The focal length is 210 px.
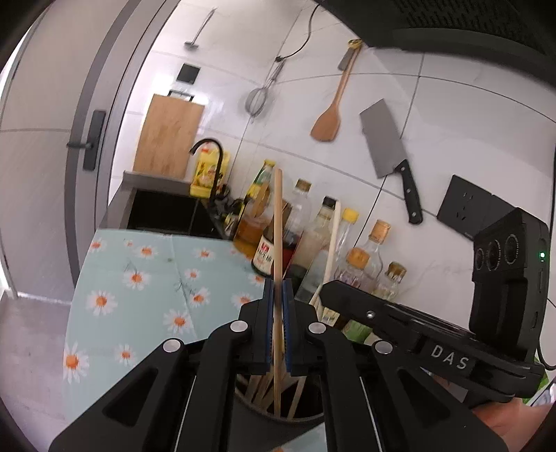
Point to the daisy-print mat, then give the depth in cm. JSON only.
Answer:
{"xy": [139, 278], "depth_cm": 35.0}

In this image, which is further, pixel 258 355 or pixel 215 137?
pixel 215 137

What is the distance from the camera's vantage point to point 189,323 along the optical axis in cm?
31.5

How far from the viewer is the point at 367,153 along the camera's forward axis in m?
0.43

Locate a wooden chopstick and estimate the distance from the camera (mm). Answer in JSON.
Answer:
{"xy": [277, 222], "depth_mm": 138}

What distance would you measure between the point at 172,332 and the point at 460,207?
51.5 centimetres

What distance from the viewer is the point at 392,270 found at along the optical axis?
323 mm

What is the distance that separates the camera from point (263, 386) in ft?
0.54

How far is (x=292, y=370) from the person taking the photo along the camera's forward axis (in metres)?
0.07

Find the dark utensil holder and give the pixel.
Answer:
(278, 415)

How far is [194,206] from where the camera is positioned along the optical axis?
93.7cm

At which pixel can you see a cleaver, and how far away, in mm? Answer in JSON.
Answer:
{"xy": [385, 146], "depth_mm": 385}

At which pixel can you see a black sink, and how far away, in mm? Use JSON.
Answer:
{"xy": [166, 212], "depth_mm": 875}

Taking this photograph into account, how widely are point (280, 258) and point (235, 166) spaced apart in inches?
38.29

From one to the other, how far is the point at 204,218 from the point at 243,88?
64.7cm

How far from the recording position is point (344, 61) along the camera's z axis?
1.481 ft

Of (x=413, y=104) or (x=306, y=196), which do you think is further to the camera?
(x=306, y=196)

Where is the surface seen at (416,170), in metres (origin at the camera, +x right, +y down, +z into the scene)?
(0.263, -0.119, 0.342)

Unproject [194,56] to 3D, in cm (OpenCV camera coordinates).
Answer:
(-37.9, -77.7, 65.5)

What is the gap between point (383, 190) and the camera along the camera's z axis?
40.2cm

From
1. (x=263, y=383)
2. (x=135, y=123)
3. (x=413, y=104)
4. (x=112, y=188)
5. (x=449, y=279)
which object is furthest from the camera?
(x=112, y=188)

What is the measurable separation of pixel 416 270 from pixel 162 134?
100.7 cm
